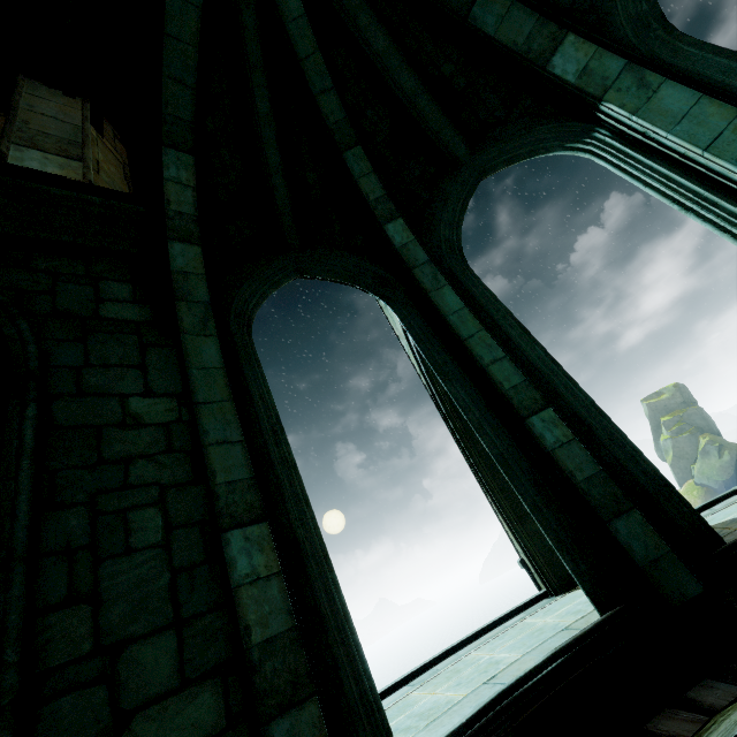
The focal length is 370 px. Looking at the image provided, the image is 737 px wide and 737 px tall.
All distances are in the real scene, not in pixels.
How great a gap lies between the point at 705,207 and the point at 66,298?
6.91m

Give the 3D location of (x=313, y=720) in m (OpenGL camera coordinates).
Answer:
(-0.35, -2.22, -2.33)

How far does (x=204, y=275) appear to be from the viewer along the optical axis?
14.7 ft

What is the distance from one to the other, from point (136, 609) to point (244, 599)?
0.66 metres

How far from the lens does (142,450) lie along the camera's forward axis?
3029 millimetres

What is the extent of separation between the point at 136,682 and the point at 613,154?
705 cm

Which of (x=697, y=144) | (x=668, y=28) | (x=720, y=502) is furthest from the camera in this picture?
(x=720, y=502)

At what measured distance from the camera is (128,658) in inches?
85.8

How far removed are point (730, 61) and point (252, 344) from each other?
20.1 ft

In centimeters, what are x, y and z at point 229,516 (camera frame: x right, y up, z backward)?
(-110, -118, -293)

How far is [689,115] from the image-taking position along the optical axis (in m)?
3.92

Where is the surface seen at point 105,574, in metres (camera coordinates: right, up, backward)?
(-1.70, -1.33, -2.39)

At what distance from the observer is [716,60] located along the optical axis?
12.9 feet

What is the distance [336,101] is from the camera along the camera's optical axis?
18.1ft

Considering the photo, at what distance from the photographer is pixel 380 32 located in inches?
212

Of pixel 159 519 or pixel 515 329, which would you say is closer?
pixel 159 519

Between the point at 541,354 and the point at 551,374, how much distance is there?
0.32m

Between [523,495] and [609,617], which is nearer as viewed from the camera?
[609,617]

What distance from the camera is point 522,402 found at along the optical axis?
4184 mm

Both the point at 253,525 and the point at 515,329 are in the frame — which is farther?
the point at 515,329

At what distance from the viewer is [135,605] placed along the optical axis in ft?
7.72

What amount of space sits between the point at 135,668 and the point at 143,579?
1.57ft

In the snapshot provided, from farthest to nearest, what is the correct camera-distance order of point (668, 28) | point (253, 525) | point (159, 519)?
point (668, 28) → point (253, 525) → point (159, 519)
